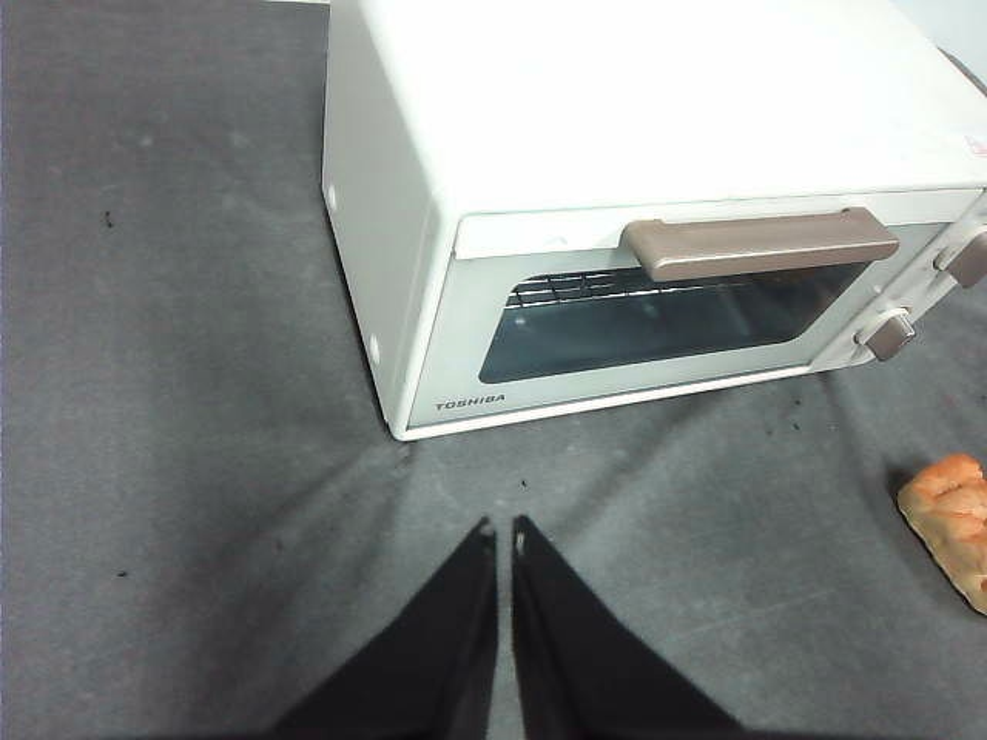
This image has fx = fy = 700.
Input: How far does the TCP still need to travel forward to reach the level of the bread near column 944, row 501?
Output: 29.3 centimeters
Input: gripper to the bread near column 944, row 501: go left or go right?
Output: right
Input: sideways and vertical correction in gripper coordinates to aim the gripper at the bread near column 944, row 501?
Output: right: 28.4 centimeters and down: 16.9 centimeters
